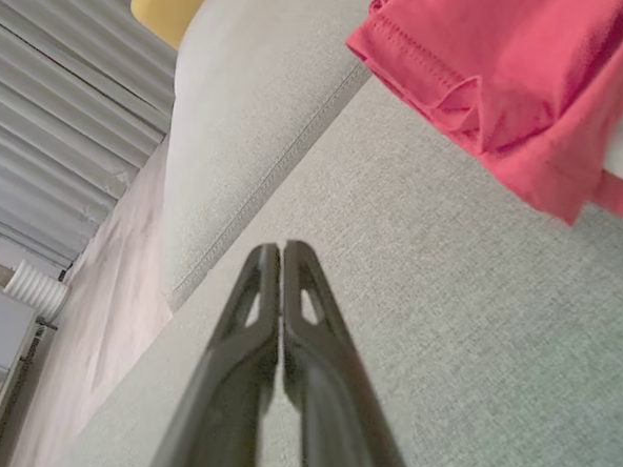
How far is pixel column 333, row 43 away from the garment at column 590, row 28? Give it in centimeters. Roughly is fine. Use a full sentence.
Going straight from pixel column 333, row 43 to the garment at column 590, row 28 covers 47 cm.
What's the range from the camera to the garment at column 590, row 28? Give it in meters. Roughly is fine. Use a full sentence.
In camera coordinates, the garment at column 590, row 28 has a depth of 0.14 m.
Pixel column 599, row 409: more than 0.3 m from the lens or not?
No.
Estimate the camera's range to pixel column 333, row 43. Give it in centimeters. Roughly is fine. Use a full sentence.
The z-distance from the camera to pixel column 333, row 43 is 58 cm.
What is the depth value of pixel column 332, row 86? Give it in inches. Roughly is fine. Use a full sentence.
From where the picture was taken, pixel column 332, row 86 is about 22 in away.
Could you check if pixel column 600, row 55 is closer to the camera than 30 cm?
Yes.
